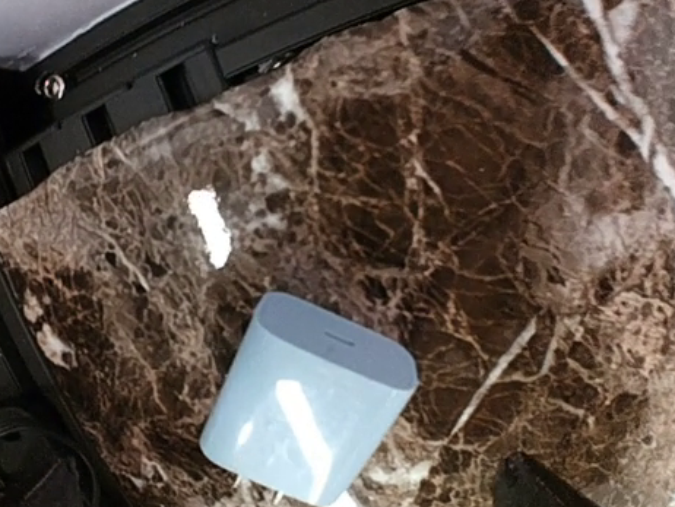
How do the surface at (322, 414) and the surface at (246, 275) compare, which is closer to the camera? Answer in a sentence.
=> The surface at (322, 414) and the surface at (246, 275) differ in depth, and the closer of them is the surface at (322, 414).
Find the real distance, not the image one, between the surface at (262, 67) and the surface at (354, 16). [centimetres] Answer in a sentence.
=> In the real scene, the surface at (262, 67) and the surface at (354, 16) are separated by 3.1 cm, point to point.
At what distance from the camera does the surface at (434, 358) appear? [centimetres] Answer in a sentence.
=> Measured from the camera, the surface at (434, 358) is 13.6 cm away.
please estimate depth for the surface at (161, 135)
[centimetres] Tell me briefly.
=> The surface at (161, 135) sits 12.4 cm from the camera.
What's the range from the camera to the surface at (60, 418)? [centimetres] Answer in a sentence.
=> From the viewpoint of this photo, the surface at (60, 418) is 15.2 cm away.
